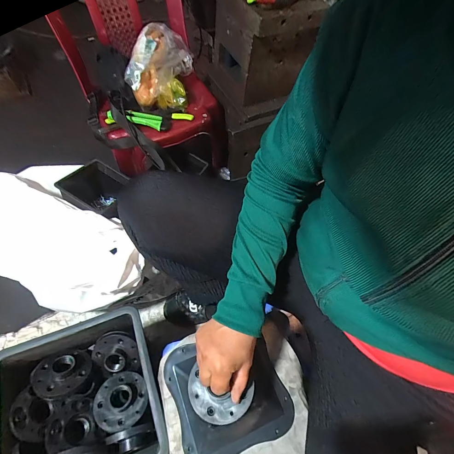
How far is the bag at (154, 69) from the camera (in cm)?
68.0
